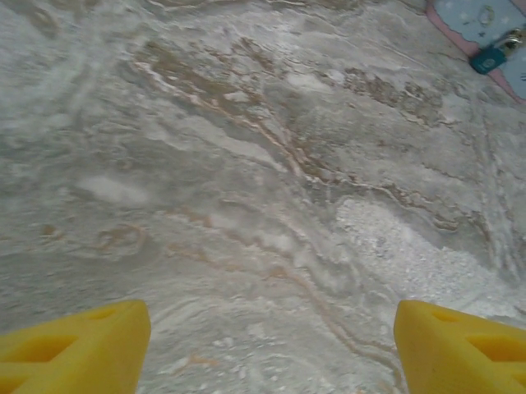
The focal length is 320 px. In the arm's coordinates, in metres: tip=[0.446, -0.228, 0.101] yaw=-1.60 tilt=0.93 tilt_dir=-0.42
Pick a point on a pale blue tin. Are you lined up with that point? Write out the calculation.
Pale blue tin: pixel (472, 16)
Where the gripper would land if lowered straight down: (192, 319)
Gap right in the image ≈ 0.257 m
Gap up in the image ≈ 0.298 m
Image right, in the arm's axes = (cos(yaw), sin(yaw)) = (cos(-1.60), sin(-1.60)) = (-0.029, -1.000)
Image up, in the arm's axes = (-sin(yaw), cos(yaw)) = (1.000, -0.029)
Move = gap right · image right + gap up · image up = 0.257 · (-0.029, -1.000) + 0.298 · (1.000, -0.029) = (0.291, -0.266) m
New position = tip + move = (0.446, -0.228) + (0.291, -0.266) = (0.737, -0.494) m
Distance to move = √(0.291² + (-0.266)²) = 0.394 m
Lined up (within 0.02 m)? 0.394 ≥ 0.02, so no
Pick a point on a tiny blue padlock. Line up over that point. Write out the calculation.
Tiny blue padlock: pixel (490, 56)
Where the gripper would land if lowered straight down: (192, 319)
Gap right in the image ≈ 0.297 m
Gap up in the image ≈ 0.273 m
Image right, in the arm's axes = (cos(yaw), sin(yaw)) = (cos(-1.60), sin(-1.60)) = (-0.029, -1.000)
Image up, in the arm's axes = (-sin(yaw), cos(yaw)) = (1.000, -0.029)
Move = gap right · image right + gap up · image up = 0.297 · (-0.029, -1.000) + 0.273 · (1.000, -0.029) = (0.264, -0.305) m
New position = tip + move = (0.446, -0.228) + (0.264, -0.305) = (0.710, -0.533) m
Distance to move = √(0.264² + (-0.305)²) = 0.403 m
Already lined up (within 0.02 m)? 0.403 ≥ 0.02, so no
